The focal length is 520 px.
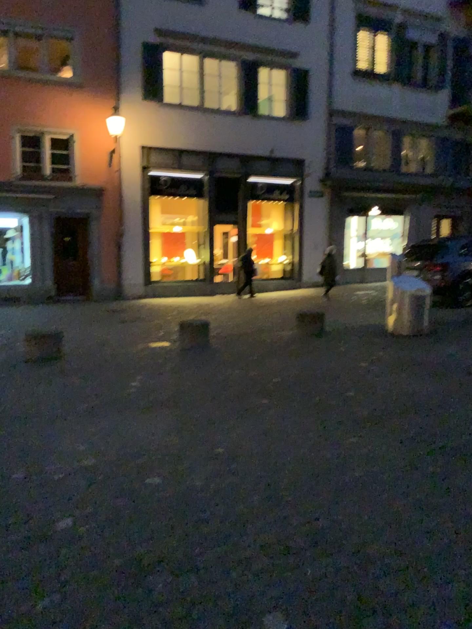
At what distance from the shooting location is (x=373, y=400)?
4.76 meters

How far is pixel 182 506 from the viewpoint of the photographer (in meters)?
2.77

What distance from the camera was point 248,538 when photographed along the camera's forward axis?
2422 millimetres

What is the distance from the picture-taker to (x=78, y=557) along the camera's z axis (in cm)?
230

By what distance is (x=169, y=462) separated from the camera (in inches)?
134

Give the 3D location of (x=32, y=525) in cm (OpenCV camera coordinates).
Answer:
(-101, 109, 260)

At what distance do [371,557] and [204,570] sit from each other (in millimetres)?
721

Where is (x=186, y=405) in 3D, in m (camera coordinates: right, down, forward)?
(-0.44, 0.89, 4.73)

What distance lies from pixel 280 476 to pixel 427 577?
1135 mm

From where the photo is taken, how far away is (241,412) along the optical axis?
176 inches

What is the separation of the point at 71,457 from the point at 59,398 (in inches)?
61.5

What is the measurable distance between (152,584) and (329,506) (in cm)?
105

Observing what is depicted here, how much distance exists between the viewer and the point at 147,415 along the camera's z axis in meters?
4.46

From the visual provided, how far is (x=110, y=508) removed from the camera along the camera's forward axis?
276 centimetres

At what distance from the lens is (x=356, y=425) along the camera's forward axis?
409 cm

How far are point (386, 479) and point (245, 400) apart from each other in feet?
6.44

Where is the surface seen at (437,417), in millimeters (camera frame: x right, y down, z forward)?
(1618, 880, 4160)
